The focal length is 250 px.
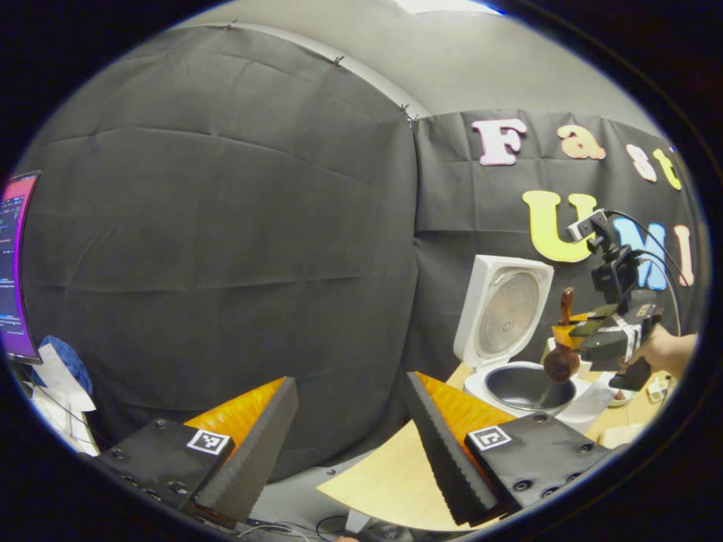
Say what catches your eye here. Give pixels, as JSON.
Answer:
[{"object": "spoon", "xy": [562, 360]}, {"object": "wooden table", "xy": [390, 482]}]

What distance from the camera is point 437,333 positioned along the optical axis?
1.029 m

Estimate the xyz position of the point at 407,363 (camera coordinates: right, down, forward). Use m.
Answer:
(0.231, 0.520, 1.095)

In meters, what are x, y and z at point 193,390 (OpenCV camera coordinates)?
(-0.423, 0.347, 0.428)

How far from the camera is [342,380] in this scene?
0.828 metres

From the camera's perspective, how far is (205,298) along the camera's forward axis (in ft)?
1.550

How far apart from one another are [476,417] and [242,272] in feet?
1.923

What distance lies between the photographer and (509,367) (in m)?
0.445

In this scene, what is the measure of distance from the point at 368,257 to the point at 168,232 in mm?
688

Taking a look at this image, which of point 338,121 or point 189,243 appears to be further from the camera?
point 338,121

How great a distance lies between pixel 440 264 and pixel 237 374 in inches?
36.96

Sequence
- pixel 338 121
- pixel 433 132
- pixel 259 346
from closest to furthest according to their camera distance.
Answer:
pixel 259 346
pixel 338 121
pixel 433 132

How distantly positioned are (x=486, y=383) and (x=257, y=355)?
22.56 inches

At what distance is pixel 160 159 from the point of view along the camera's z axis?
340 mm

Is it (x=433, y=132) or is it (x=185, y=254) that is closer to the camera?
(x=185, y=254)

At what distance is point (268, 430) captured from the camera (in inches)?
3.32

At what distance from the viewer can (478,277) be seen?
0.404 metres

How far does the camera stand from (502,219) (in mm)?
894
